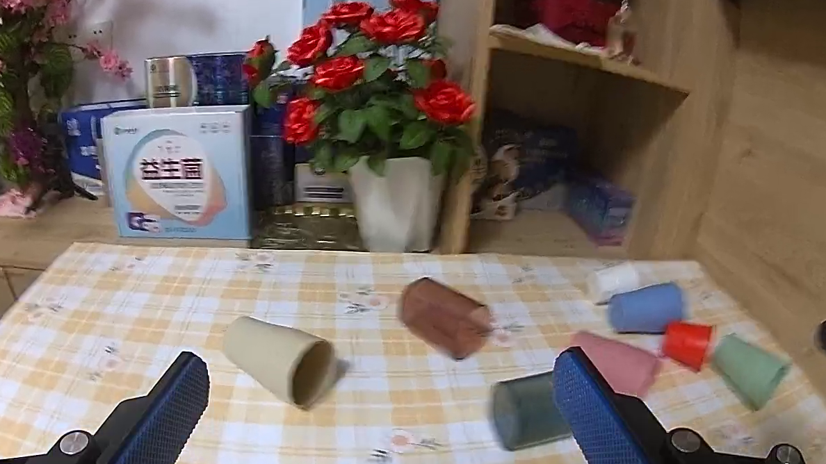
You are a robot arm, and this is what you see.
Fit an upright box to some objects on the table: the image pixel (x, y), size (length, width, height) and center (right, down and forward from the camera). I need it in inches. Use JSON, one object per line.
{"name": "beige cup", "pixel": [298, 367], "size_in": [3.8, 3.0, 2.8], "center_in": [-5.2, 4.9, 15.7]}

